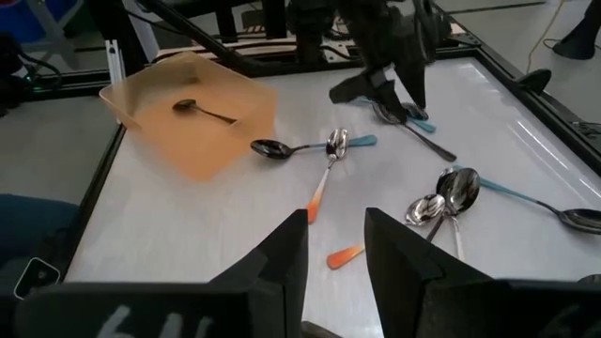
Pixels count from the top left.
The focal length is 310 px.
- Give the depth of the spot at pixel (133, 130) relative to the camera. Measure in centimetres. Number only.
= 53.3
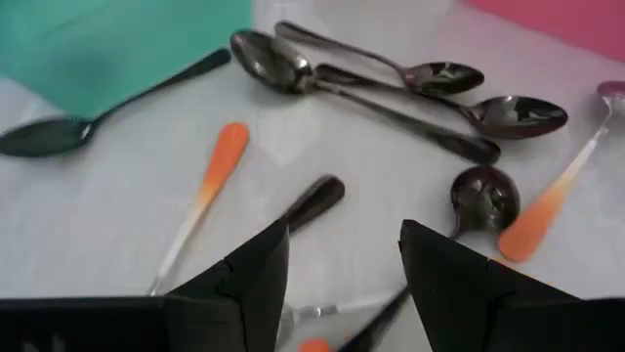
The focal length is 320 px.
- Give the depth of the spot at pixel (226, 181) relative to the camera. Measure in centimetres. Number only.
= 20.6
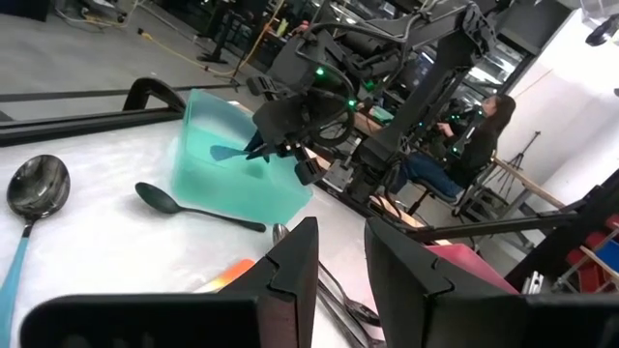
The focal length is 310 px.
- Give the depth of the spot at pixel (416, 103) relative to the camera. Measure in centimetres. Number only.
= 58.7
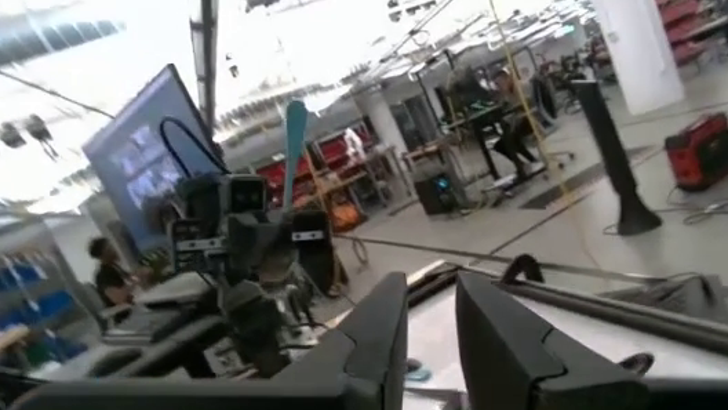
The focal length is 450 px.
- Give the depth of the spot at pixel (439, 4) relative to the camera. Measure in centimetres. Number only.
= 521.7
